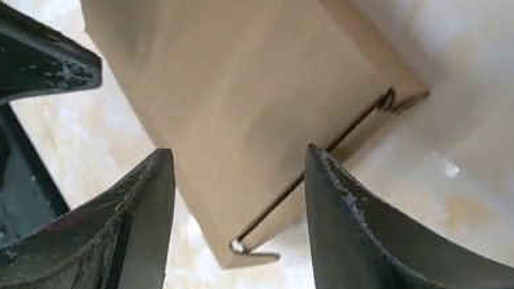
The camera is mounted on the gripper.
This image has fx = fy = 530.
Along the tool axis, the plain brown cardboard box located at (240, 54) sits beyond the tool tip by 3 centimetres.
